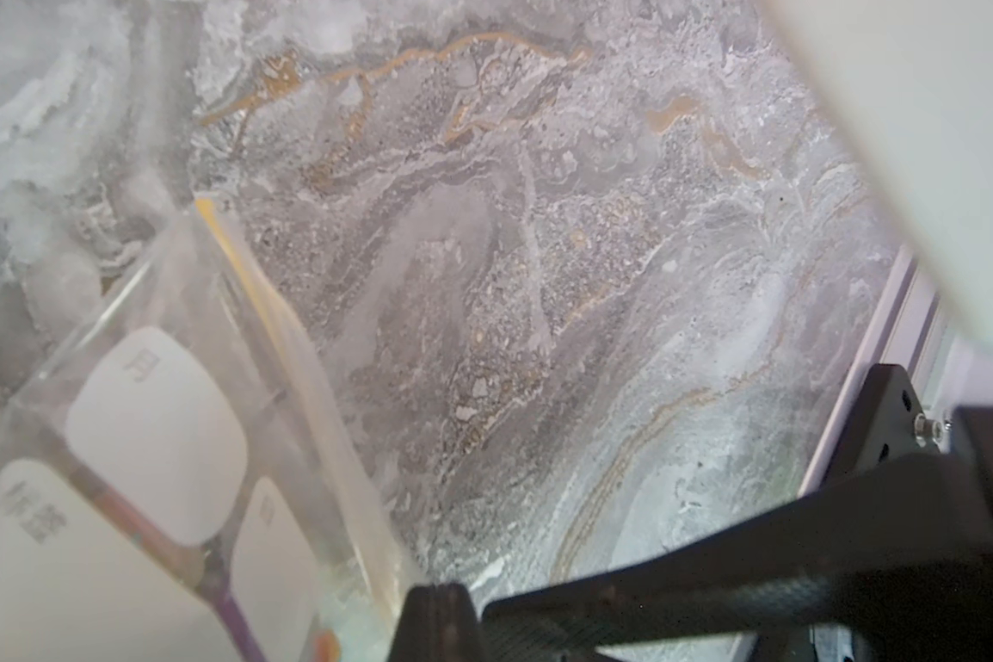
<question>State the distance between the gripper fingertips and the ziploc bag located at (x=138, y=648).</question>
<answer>Approx. 44 millimeters</answer>
